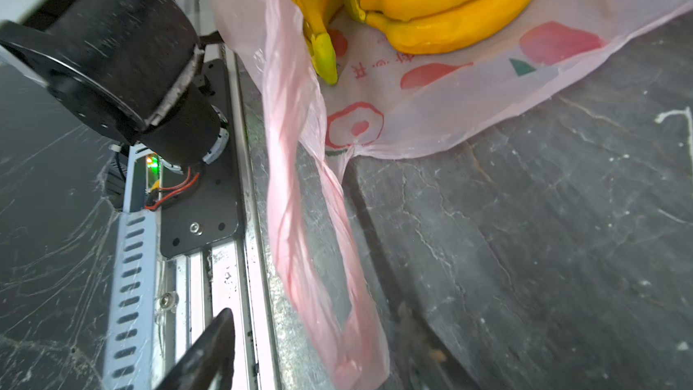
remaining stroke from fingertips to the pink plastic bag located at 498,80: 18.2 cm
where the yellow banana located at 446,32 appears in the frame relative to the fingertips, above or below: above
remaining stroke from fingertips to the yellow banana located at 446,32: 20.1 cm
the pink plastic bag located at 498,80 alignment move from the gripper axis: 15.1 cm right and 4.2 cm up
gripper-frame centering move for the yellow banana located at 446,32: 10.7 cm right and 7.6 cm up
